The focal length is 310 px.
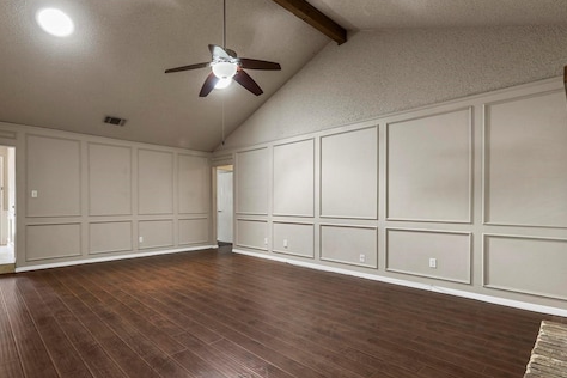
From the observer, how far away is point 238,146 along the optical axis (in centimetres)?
660

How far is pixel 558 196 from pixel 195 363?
12.3ft

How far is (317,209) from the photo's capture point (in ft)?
17.1

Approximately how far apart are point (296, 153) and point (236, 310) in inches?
126

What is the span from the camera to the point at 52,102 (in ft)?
14.2

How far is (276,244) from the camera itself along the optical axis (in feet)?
19.1

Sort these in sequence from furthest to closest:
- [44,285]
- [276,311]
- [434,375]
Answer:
[44,285]
[276,311]
[434,375]

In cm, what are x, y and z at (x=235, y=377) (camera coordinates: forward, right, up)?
(186, -32, -120)

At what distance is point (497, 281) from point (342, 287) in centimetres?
164

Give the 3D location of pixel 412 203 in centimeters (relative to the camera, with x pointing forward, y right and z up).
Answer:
(427, 165, -21)

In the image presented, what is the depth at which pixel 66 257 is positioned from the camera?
4.88 m

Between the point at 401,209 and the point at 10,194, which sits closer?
the point at 401,209

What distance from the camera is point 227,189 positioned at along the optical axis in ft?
28.8

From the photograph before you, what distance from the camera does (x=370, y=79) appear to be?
470 centimetres

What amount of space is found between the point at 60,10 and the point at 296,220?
14.3ft

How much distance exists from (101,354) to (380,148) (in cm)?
408

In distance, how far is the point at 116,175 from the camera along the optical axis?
5.61 metres

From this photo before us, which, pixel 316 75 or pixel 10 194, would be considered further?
pixel 10 194

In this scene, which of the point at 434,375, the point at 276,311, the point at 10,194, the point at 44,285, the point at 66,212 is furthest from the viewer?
the point at 10,194

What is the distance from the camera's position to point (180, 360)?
201cm

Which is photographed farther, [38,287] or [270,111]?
[270,111]

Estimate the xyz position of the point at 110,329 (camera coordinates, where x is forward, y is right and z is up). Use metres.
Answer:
(2.44, -1.52, -1.23)

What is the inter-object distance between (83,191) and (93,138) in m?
1.02
